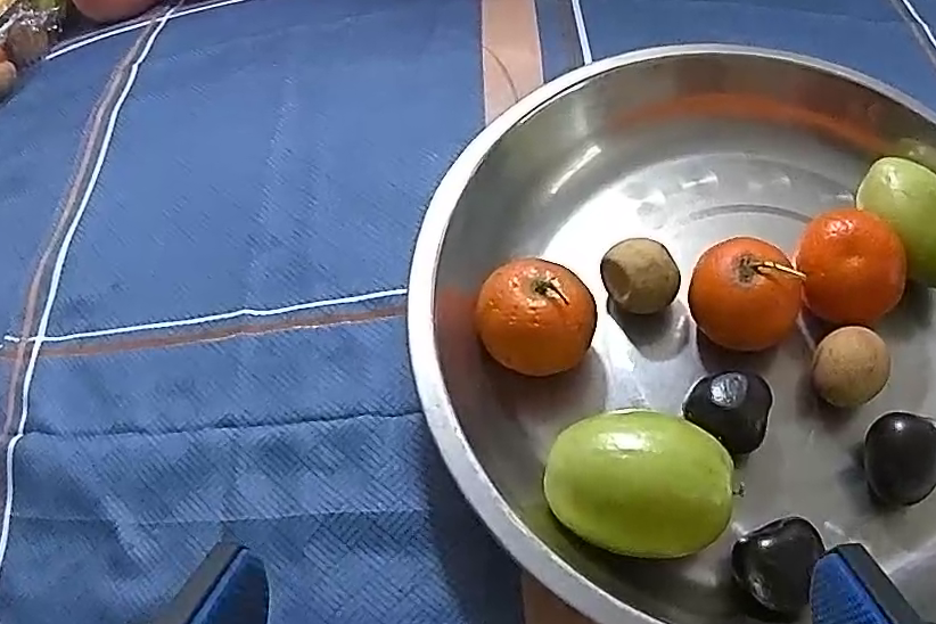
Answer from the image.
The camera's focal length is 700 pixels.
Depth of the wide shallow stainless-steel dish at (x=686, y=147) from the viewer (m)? Approximately 0.264 metres
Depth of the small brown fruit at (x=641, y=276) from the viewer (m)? Approximately 0.219 metres
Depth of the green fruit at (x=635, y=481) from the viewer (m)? Approximately 0.171 metres
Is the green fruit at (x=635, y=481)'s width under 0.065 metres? Yes
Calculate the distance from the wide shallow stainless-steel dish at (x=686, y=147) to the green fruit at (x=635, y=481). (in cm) Approximately 15.1 centimetres
